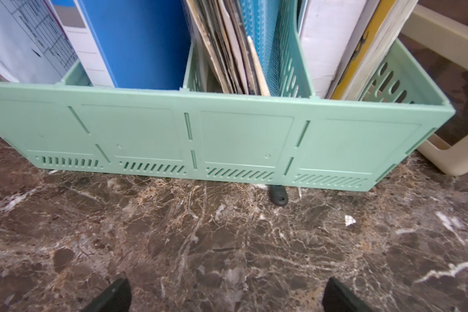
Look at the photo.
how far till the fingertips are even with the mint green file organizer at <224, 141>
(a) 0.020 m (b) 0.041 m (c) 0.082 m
c
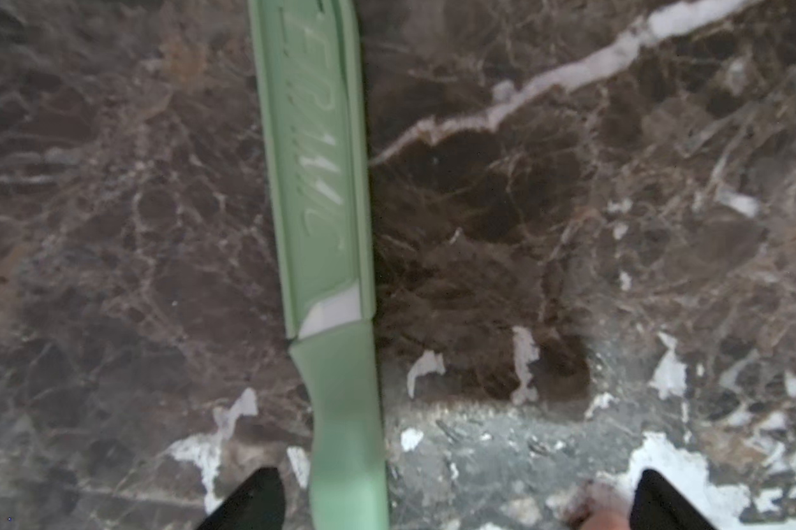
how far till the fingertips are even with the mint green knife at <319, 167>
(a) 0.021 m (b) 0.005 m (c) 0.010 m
a
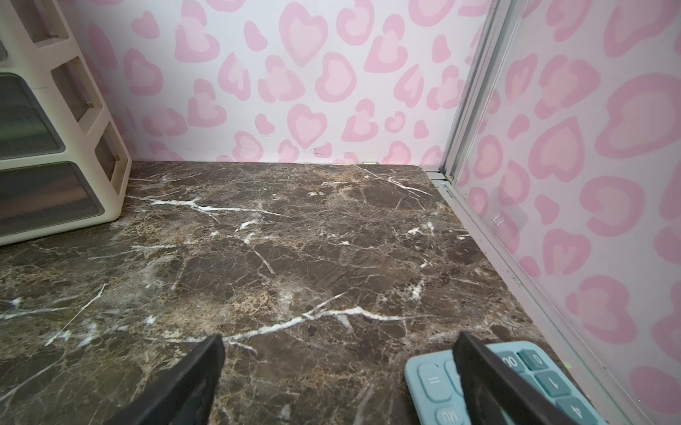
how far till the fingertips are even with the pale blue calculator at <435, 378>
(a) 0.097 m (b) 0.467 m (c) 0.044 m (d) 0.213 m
c
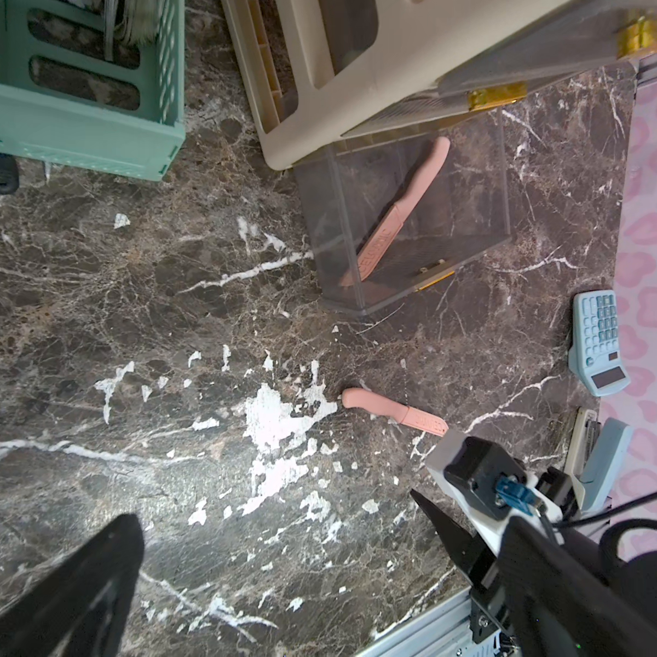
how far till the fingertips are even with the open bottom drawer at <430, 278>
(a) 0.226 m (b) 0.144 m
a
